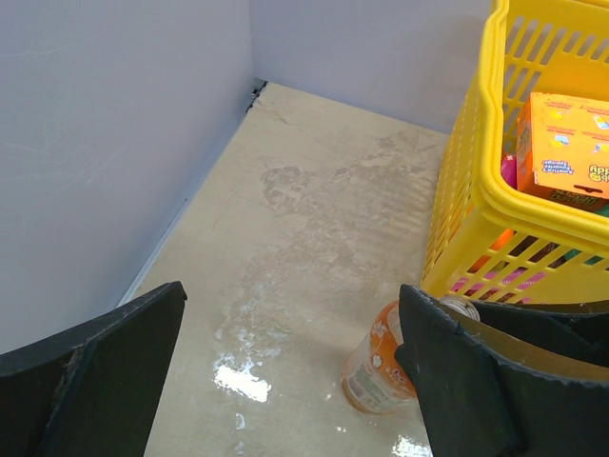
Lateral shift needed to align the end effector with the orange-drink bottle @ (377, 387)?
right: 58 millimetres
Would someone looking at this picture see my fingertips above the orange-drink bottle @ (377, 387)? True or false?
true
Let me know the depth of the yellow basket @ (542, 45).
413 millimetres
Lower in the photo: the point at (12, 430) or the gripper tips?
the point at (12, 430)
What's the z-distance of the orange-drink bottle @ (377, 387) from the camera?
276 millimetres
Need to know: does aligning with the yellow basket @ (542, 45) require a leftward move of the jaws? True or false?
false
